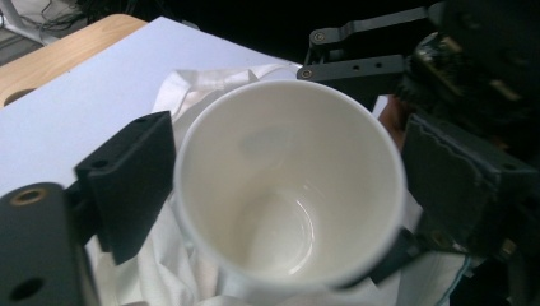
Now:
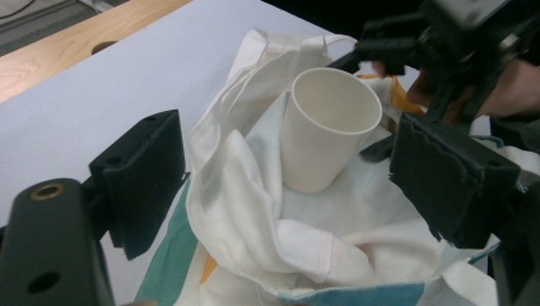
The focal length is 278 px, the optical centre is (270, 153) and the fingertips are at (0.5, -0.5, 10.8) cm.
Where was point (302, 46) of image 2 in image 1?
[226, 84]
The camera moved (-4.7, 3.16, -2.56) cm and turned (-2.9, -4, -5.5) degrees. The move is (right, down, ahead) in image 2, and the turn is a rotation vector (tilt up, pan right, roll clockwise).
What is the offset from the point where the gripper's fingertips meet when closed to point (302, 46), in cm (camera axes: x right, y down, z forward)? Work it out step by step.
Match in image 1: (226, 84)
Lens distortion: small
Corrected for the turn = (226, 84) rotated by (2.9, 4, 5.5) degrees = (253, 66)
Shift in x = 253 − 302 = -49 px
Pixels from centre = 253 − 270 = -17 px
Depth = (focal length × move right − pixels from centre × move ahead) / shift = (278 × (-4.7) − (-17) × (-2.56)) / (-49) = (-1306.6 − 43.52) / (-49) = -1350.12 / (-49) = 27.6 cm
Right of the camera = (x − centre x) × depth / focal length = (302 − 270) × 27.6 / 278 = 3.2 cm
Down from the camera = (y − centre y) × depth / focal length = (46 − 153) × 27.6 / 278 = -10.6 cm
From the fingertips = (right, down, depth) − fingertips = (3.2, -10.6, 27.6) − (0.5, -0.5, 10.8) = (2.7, -10.1, 16.8) cm
Would closing now pinch that exact spot? no
